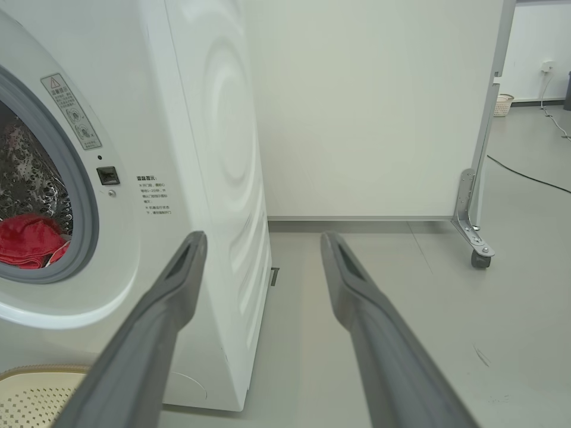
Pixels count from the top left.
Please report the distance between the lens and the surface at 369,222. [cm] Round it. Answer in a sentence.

The distance between the lens and the surface at 369,222 is 114 cm.

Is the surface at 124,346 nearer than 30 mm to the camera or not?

No.

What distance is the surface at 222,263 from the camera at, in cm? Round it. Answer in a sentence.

The surface at 222,263 appears at a camera distance of 42 cm.

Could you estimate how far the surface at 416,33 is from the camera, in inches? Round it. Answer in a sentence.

Along the camera's viewing axis, the surface at 416,33 is 31 in out.

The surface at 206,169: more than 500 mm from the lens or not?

No.

